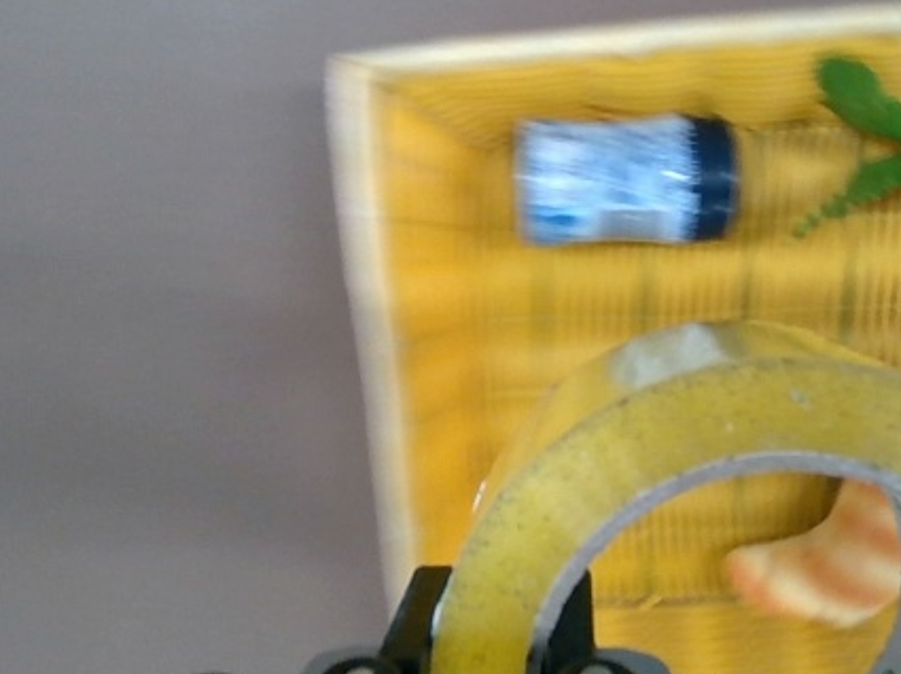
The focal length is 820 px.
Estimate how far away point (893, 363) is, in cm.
36.2
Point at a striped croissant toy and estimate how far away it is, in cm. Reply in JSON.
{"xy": [834, 575], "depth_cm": 35.5}
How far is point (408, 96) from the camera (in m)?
0.295
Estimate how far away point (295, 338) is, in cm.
36.8
